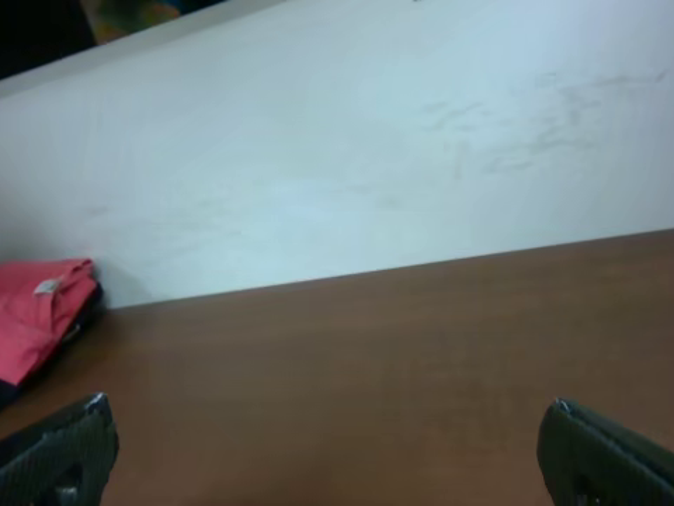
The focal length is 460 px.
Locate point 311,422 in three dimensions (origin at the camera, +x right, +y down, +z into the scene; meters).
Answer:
(-0.023, 0.152, 0.409)

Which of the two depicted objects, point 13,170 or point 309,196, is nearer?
point 309,196

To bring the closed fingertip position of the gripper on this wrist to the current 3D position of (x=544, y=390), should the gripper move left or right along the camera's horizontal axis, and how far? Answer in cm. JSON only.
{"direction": "right", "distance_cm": 17.3}

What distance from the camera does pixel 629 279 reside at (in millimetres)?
495

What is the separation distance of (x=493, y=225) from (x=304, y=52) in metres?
0.335

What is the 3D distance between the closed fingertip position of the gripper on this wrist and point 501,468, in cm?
27.9

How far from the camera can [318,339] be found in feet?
1.754

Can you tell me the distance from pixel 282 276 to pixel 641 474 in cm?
64.5

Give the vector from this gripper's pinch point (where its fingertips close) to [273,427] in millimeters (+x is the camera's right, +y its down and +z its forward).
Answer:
(-56, 124, 318)

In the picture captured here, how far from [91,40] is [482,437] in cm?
68.1

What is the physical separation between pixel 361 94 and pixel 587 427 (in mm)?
552

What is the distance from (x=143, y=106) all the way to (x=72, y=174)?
17.6 cm

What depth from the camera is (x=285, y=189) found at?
64.5 centimetres

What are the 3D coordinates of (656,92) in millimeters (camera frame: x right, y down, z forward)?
(368, -185, 527)

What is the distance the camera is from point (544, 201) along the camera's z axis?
593 mm

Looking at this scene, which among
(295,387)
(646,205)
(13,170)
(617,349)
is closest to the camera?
(617,349)

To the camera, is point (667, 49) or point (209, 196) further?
point (209, 196)

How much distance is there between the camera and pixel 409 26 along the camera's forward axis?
54.2 centimetres

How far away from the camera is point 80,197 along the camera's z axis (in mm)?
711

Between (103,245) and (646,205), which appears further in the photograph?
(103,245)

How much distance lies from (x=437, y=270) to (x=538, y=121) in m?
0.224

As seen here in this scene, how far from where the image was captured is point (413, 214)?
628mm

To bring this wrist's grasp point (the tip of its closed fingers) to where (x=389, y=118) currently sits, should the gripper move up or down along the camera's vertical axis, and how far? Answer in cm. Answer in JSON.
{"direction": "up", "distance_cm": 20.7}

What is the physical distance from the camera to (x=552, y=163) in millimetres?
575

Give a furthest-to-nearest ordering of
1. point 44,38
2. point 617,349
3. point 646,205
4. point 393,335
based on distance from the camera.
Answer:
point 44,38 > point 646,205 > point 393,335 > point 617,349

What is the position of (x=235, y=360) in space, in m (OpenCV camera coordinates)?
(-0.120, 0.127, 0.535)

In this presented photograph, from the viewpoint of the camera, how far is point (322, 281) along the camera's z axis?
26.71 inches
